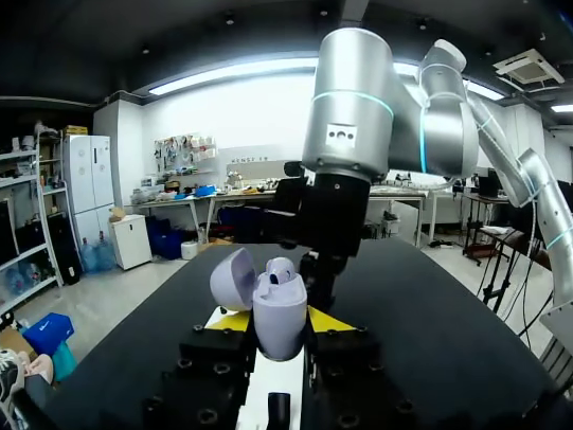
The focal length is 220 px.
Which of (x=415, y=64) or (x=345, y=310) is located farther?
(x=415, y=64)

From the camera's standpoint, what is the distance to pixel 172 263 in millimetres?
2446

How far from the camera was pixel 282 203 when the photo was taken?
2123 mm

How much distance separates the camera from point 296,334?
0.315ft

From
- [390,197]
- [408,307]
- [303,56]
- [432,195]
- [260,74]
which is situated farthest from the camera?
[260,74]

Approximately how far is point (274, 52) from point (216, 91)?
3.682ft

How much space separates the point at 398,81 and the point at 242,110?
3.258m

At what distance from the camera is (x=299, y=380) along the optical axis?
0.210 m

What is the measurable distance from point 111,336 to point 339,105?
1.590ft

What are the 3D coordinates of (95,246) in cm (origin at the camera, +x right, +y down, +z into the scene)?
(-245.6, 37.1, 208.5)

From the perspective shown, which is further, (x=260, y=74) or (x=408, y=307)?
(x=260, y=74)

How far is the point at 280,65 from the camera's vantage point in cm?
246.7

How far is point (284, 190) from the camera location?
2.100 meters

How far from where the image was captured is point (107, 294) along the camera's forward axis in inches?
63.57

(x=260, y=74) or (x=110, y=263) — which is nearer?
(x=110, y=263)

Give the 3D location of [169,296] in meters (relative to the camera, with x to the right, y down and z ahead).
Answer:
(-0.252, 0.173, 0.414)

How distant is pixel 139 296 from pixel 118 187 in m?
2.023

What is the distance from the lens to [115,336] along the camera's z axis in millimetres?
262

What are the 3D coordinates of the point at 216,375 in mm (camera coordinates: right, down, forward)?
(-24, 56, 61)

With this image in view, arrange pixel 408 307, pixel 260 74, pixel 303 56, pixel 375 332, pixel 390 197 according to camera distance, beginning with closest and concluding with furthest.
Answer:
pixel 375 332, pixel 408 307, pixel 390 197, pixel 303 56, pixel 260 74

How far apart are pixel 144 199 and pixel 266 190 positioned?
1.866 meters

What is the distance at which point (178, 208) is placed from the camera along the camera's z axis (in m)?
3.127

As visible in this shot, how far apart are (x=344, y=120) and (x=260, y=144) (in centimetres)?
308.4
